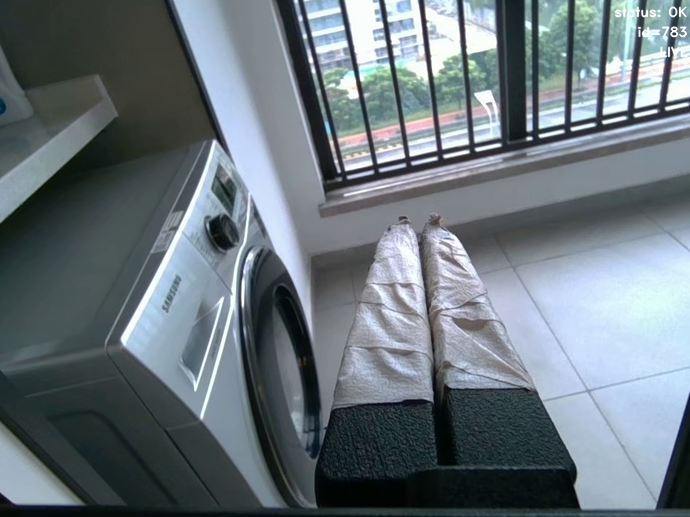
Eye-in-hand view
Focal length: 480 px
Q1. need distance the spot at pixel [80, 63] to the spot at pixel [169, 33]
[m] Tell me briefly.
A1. My estimate is 0.16 m.

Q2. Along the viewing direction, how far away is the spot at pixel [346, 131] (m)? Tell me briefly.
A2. 1.70 m, roughly.

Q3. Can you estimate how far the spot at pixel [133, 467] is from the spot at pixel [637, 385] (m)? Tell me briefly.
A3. It's about 1.27 m.

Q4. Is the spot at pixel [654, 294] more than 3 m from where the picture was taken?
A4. No.

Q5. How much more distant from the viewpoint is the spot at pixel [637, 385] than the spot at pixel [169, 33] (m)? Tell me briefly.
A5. 0.46 m.

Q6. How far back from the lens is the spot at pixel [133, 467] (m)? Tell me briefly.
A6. Close to 0.54 m.

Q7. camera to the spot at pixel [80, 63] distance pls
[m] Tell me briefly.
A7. The spot at pixel [80, 63] sits about 0.83 m away.

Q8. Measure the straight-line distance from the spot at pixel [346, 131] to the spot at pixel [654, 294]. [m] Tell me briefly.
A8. The distance is about 1.16 m.

